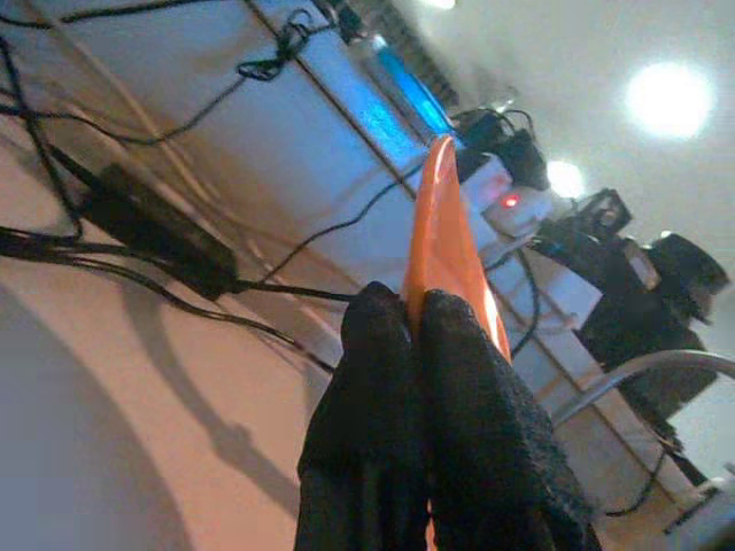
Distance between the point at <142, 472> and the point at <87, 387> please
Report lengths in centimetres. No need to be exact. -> 5 cm.
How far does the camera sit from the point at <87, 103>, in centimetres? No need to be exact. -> 37 cm.
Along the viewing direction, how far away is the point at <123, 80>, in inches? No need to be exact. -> 15 in.
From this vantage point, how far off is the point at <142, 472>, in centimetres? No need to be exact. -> 23 cm.
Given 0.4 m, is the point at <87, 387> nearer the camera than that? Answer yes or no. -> Yes.
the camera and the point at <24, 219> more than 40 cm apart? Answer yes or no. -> No.
